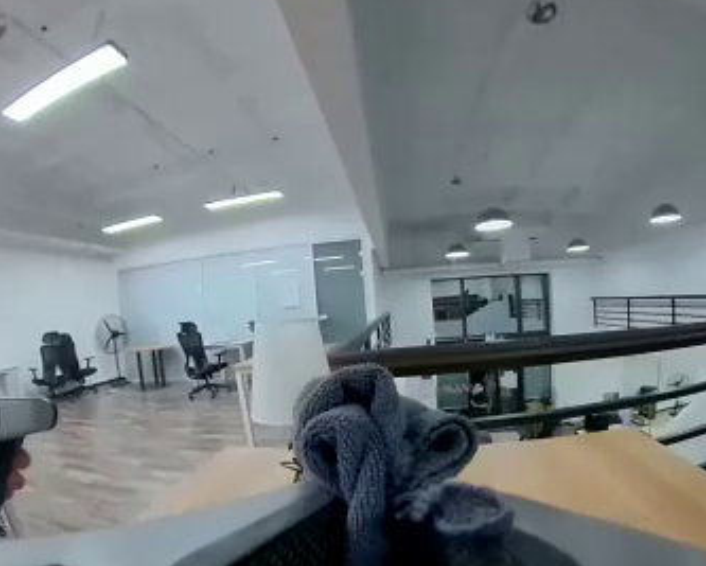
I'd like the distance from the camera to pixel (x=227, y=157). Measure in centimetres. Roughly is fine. 451 cm
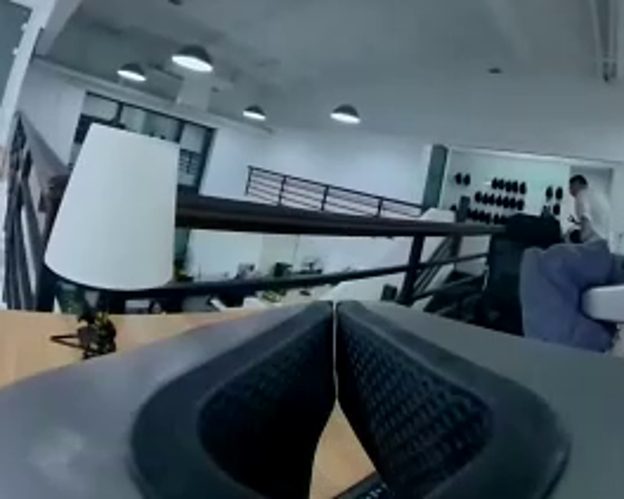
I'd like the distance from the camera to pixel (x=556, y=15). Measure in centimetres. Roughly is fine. 282 cm
